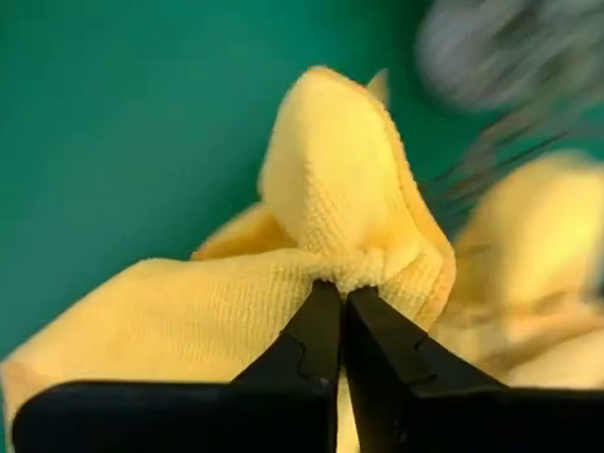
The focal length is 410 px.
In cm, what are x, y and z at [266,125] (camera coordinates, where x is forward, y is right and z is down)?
(26.0, -2.3, -6.4)

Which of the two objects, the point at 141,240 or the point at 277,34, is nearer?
the point at 141,240

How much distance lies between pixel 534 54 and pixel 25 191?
11.18 inches

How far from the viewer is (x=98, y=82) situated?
22.3 cm

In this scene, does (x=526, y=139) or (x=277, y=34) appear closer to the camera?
(x=277, y=34)

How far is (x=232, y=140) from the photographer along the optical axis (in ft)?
0.823

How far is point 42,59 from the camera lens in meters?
0.214

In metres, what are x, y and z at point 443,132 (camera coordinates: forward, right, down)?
(0.316, 0.109, -0.072)

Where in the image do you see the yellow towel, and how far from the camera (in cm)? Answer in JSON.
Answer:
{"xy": [356, 268], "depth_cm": 10.2}

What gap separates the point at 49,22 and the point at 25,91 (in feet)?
0.136

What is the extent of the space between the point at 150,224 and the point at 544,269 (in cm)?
20.3

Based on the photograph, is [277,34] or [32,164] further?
[277,34]

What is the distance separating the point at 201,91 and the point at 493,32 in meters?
0.171

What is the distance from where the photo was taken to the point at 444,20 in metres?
0.276

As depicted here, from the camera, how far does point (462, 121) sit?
1.069 feet

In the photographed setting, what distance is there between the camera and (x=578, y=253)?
194 mm

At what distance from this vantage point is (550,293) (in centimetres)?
19.3

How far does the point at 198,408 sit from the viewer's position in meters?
0.035
